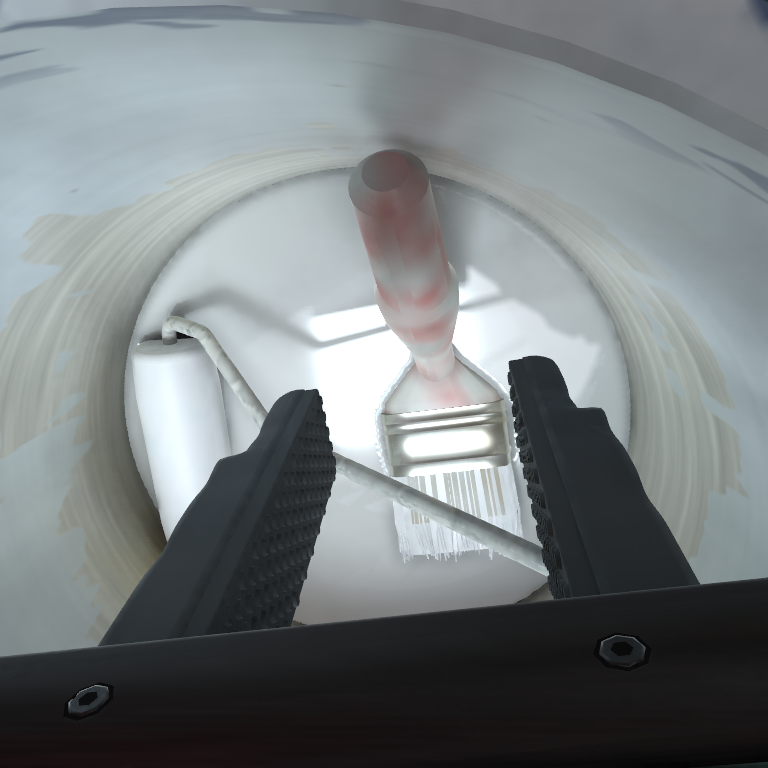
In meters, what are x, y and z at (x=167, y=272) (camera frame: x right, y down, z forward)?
(-0.088, -0.045, 0.299)

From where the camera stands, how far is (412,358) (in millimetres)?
303

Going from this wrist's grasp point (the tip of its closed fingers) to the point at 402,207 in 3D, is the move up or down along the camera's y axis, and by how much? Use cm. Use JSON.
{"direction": "up", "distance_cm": 5.3}

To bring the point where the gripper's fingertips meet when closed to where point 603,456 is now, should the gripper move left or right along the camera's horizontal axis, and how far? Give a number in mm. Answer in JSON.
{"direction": "right", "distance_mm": 27}

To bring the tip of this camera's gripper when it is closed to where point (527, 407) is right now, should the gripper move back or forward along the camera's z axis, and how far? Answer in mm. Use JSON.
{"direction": "back", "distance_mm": 37}

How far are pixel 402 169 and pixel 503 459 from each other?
0.518ft

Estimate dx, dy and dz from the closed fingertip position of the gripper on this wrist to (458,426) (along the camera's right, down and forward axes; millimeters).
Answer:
(22, 9, 119)

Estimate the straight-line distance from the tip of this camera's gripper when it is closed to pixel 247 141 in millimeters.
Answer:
83

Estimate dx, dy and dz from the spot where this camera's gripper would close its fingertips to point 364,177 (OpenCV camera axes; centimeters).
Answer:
(-1.4, -6.0, -0.1)

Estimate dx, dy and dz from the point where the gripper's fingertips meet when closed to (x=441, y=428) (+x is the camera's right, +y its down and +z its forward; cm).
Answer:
(1.5, 1.0, 12.0)

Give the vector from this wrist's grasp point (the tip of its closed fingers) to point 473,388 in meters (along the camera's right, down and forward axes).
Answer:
(0.028, -0.007, 0.117)

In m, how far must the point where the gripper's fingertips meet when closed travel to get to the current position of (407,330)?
0.062

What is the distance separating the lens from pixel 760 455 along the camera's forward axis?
20.1 centimetres

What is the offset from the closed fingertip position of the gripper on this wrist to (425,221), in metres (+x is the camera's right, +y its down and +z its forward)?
(0.002, -0.051, 0.008)

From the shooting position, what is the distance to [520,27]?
76 mm

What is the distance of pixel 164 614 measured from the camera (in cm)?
10.1

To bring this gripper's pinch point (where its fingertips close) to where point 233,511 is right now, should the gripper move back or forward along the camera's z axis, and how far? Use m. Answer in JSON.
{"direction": "back", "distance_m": 0.059}

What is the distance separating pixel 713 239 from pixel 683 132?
0.168ft

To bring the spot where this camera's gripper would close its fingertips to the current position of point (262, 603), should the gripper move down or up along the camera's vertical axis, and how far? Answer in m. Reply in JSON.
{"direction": "down", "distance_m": 0.027}
